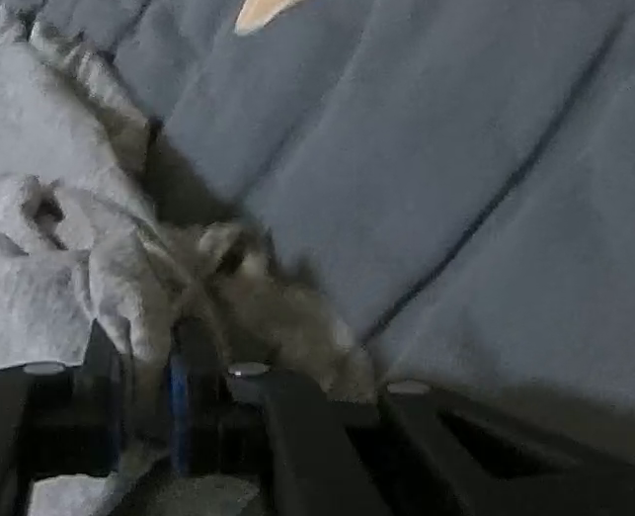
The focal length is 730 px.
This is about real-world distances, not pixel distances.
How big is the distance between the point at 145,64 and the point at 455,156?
0.142 metres

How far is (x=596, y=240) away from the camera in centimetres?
13.7

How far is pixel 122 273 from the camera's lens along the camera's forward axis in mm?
137

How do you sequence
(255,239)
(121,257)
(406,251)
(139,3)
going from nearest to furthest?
(121,257) → (406,251) → (255,239) → (139,3)

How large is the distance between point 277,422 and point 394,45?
4.90 inches

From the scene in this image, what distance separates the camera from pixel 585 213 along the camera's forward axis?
14.0 cm

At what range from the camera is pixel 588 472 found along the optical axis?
7.3cm

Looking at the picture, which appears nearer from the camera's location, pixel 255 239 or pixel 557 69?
pixel 557 69

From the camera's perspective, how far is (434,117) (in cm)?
16.9

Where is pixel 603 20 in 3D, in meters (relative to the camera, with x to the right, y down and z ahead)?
(0.065, -0.049, 0.148)

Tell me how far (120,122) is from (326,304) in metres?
0.104

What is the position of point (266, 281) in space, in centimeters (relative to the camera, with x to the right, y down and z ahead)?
(-1.2, 0.5, 17.4)

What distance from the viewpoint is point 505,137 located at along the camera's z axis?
0.513 feet

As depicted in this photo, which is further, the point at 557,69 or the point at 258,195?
the point at 258,195

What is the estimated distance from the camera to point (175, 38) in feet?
0.821

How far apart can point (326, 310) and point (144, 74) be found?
13.3 centimetres

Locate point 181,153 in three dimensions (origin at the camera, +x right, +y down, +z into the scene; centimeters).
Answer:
(-4.2, -3.2, 22.4)

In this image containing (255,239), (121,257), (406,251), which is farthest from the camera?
(255,239)

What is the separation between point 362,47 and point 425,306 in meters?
0.075

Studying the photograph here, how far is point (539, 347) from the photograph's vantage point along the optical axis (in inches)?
5.40

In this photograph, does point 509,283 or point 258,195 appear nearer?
point 509,283

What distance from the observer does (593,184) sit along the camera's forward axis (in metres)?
0.140

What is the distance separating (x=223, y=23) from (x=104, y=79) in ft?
0.166
